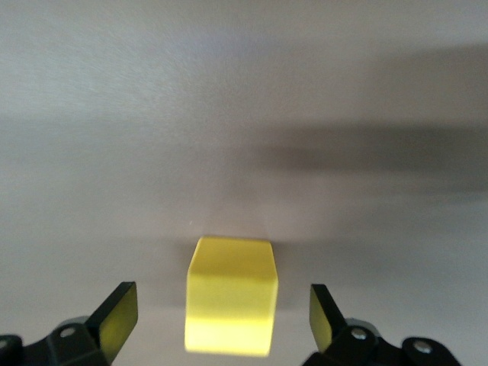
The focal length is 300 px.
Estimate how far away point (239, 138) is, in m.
0.189
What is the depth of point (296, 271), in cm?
21.1
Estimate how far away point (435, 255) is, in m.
0.209
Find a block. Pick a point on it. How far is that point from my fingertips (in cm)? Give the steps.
Where the fingertips would meet: at (226, 291), depth: about 16.4 cm
Block: at (232, 277), depth: about 15.9 cm
Ahead = object depth - fingertip depth = 15.9 - 16.4 = -0.5 cm
Right of the fingertips: about 0.4 cm
Down from the fingertips: about -0.9 cm
Distance = sqrt(ahead^2 + right^2 + down^2) = sqrt((-0.5)^2 + 0.4^2 + (-0.9)^2) = 1.1 cm
